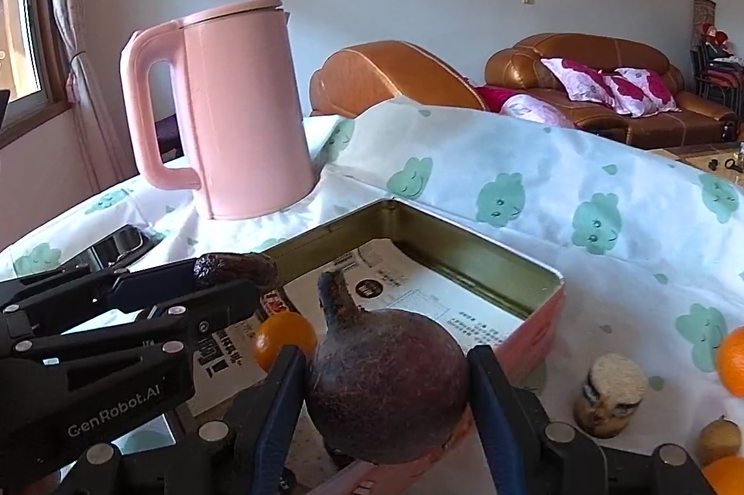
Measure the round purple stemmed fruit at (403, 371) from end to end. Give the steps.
Actual size: about 4.2 cm
Opposite edges: (313, 362), (468, 379)
Size in pixels = sqrt((468 - 313)^2 + (379 - 362)^2) = 156 px
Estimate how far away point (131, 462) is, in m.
0.065
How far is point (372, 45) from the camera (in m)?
1.340
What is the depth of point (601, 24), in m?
2.474
